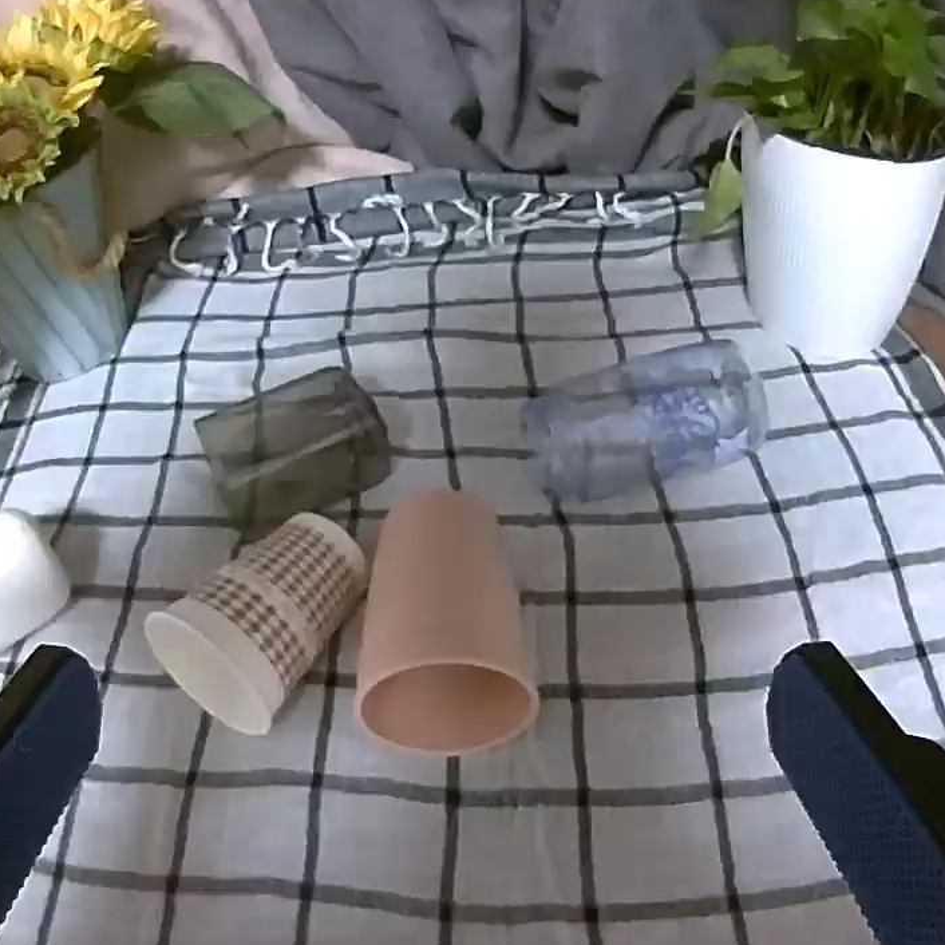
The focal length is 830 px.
Which is further off, the white cup at (0, 577) or the tapered pink plastic cup at (445, 631)? The white cup is further.
Of the black-and-white checked cloth at (556, 902) and the checked-pattern paper cup at (261, 615), which lies nearer to the camera? The nearer one is the black-and-white checked cloth.
How much jaw opening does the tapered pink plastic cup at (445, 631) require (centimetres)? A rough figure will do. 7 centimetres
With the gripper opened to 2.9 centimetres, will the checked-pattern paper cup at (261, 615) fit between the fingers? Yes or no? No.
What's the overall length of the tapered pink plastic cup at (445, 631) (centimetres)? A rough figure will do. About 12 centimetres, I think.
How far would I have to move to get from the checked-pattern paper cup at (261, 615) to the white cup at (0, 577) in a straight line (centimetres)? A rough figure will do. I get 16 centimetres.
